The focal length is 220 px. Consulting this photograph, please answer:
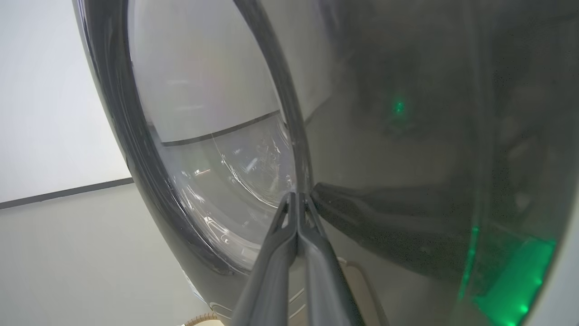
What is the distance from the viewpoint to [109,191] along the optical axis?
1.154 metres

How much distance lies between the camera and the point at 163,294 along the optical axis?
23.15 inches

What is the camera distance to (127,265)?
68.7cm

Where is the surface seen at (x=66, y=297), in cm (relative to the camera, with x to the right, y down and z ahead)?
(-65.4, 38.9, 60.3)

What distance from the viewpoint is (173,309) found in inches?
21.35

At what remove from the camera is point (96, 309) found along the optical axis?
0.561 metres

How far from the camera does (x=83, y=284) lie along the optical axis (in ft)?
2.102

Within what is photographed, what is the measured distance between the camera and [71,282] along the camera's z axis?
2.098 feet

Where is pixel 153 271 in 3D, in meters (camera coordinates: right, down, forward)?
(-0.408, 0.322, 0.647)

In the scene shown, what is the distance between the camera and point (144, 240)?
76.8 centimetres

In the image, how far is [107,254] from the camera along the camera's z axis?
738mm

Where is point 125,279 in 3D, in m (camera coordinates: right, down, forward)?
(-0.496, 0.348, 0.647)
